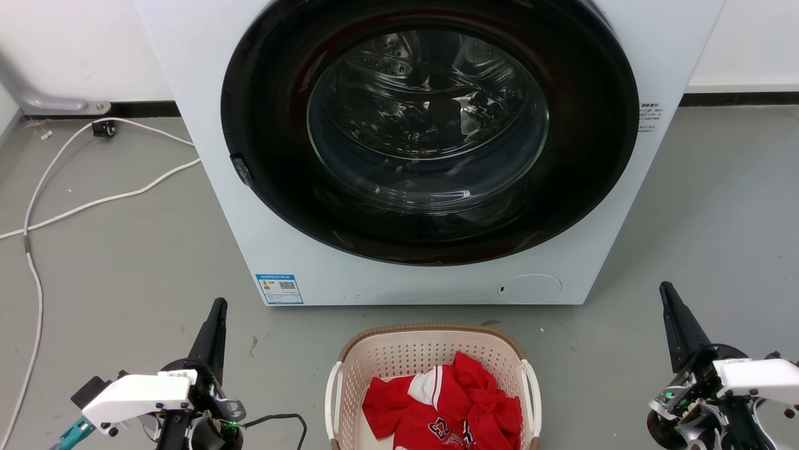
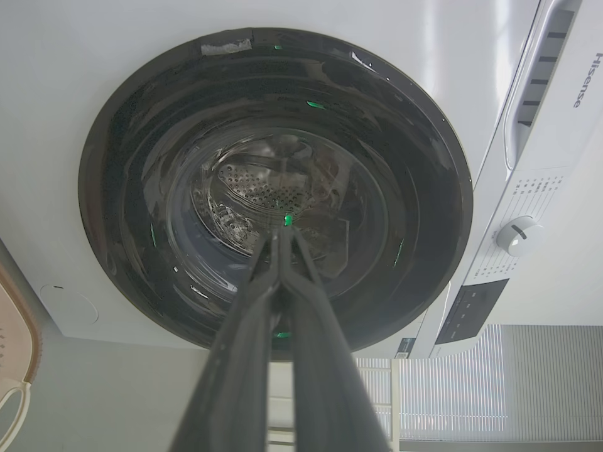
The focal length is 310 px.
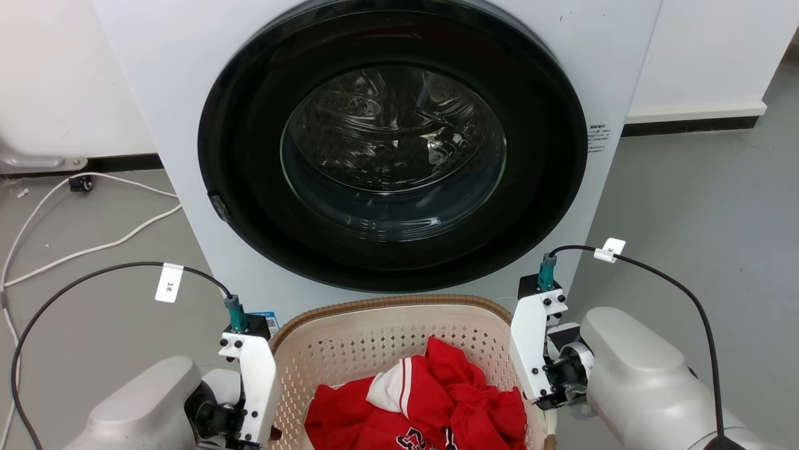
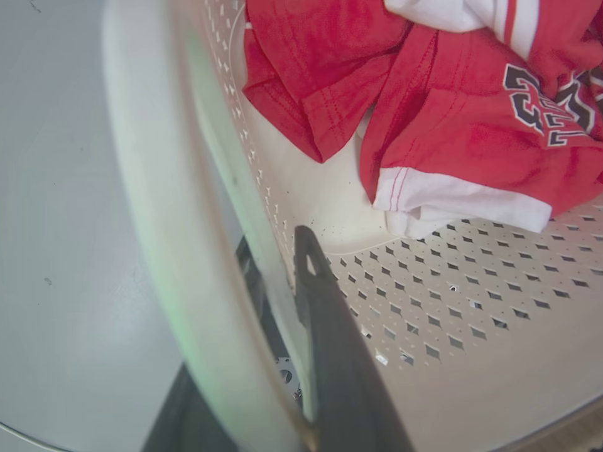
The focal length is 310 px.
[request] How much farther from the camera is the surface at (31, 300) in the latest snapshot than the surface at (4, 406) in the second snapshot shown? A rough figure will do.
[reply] 60 mm.
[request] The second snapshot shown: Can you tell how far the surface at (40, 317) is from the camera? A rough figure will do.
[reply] Approx. 555 mm.
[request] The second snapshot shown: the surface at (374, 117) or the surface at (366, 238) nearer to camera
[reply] The surface at (374, 117).
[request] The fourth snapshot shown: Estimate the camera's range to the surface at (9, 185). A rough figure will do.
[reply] Approx. 408 mm.
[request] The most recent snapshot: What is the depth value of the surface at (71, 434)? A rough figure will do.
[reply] Approx. 416 mm.
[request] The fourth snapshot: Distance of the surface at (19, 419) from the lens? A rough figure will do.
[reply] Approx. 405 mm.
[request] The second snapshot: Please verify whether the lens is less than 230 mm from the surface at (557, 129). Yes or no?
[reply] No.
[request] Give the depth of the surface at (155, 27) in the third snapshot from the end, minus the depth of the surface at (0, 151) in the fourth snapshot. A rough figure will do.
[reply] -97 mm.
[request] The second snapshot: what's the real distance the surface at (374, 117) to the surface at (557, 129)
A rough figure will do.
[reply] Approx. 240 mm.
